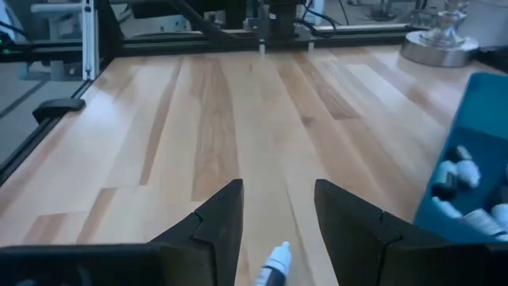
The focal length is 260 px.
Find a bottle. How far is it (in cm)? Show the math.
Location: (278, 274)
Opposite edges: (266, 261), (287, 273)
Size in pixels = √((287 - 266)² + (273 - 261)²) = 24 px
Real size ≈ 1.6 cm
Distance = focal length × real size / size in pixels = 260 × 1.6 / 24 = 17.3 cm
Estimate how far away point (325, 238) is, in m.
0.09
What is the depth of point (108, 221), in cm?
21.7
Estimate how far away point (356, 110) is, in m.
0.35
